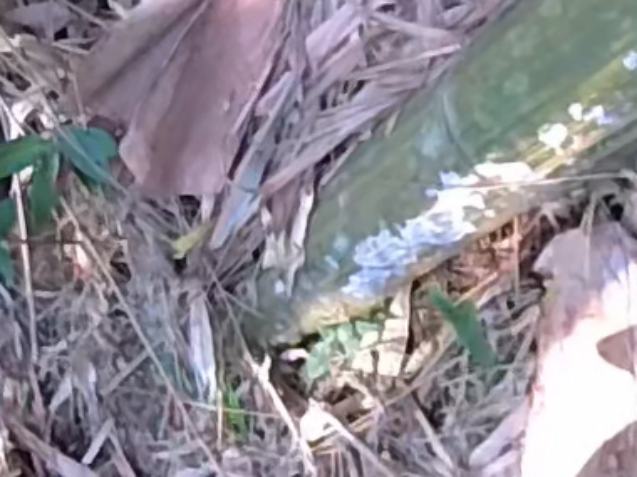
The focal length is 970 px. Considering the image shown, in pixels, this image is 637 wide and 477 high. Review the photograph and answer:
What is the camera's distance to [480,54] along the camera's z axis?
763 mm

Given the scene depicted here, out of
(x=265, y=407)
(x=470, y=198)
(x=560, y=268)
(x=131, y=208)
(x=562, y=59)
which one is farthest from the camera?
(x=265, y=407)

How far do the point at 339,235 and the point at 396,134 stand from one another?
0.465ft

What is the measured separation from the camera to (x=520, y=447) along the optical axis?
105.2 cm

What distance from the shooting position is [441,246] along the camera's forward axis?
2.926 feet

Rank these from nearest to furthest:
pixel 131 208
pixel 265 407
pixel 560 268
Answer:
1. pixel 560 268
2. pixel 131 208
3. pixel 265 407

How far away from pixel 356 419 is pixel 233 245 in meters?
0.256

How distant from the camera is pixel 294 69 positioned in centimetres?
99.1

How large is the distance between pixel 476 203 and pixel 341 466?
1.490ft

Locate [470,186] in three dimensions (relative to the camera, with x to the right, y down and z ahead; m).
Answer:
(0.123, -0.043, 0.799)

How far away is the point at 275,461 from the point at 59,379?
0.451 metres

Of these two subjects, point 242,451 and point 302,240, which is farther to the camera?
point 242,451

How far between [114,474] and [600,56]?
976 mm

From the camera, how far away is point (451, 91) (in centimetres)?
78.8

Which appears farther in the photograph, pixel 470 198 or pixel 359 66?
pixel 359 66

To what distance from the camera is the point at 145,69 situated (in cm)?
97.3

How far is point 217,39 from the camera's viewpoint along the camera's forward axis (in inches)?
39.45

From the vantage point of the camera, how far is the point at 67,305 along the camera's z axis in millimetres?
1482

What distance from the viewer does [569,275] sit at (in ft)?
3.076

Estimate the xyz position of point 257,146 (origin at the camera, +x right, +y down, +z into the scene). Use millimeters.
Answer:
(-64, -96, 1006)

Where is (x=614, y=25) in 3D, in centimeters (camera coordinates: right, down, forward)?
(19.1, -13.8, 63.4)

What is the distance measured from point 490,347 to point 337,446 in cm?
21.7

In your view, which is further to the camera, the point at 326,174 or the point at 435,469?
the point at 435,469
